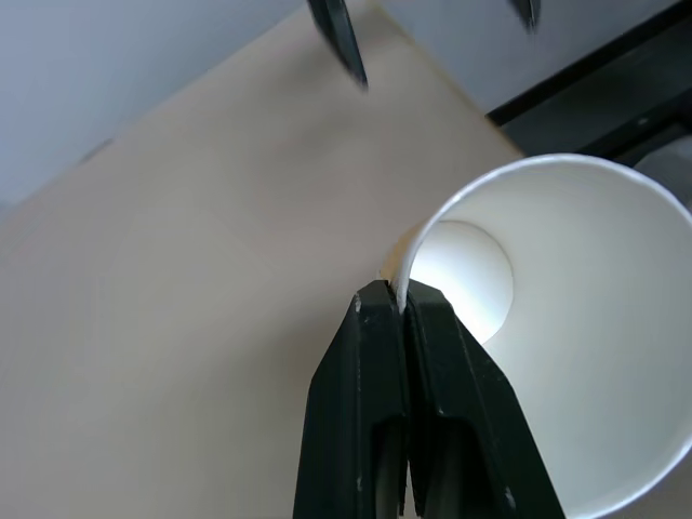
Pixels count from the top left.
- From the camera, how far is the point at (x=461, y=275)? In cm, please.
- That's 14.7 centimetres.
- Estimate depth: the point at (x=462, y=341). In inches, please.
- Somewhere near 2.7 inches.
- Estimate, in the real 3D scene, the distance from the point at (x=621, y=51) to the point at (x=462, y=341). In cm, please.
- My estimate is 123.1 centimetres.
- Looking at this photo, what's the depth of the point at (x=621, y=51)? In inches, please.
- Its depth is about 39.1 inches.
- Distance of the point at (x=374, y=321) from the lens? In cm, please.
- Maybe 7.1 centimetres.
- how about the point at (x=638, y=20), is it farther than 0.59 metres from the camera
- Yes.
